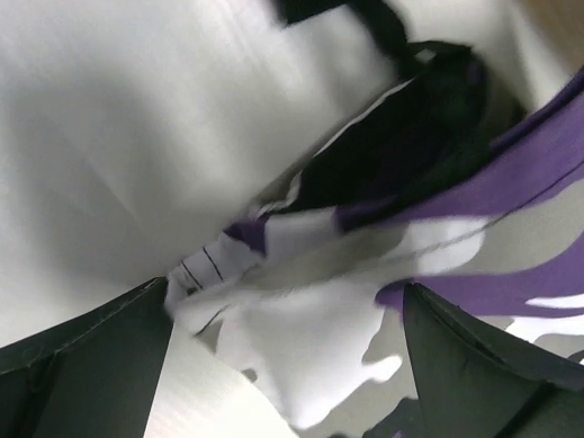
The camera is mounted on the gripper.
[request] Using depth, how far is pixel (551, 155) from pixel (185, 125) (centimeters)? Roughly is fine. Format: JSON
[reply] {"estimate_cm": 11}
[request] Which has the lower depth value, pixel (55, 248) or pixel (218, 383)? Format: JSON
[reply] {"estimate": "pixel (55, 248)"}
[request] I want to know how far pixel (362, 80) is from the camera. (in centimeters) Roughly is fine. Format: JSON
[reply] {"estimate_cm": 14}
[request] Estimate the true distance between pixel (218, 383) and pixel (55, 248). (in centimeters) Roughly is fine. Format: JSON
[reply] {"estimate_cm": 8}
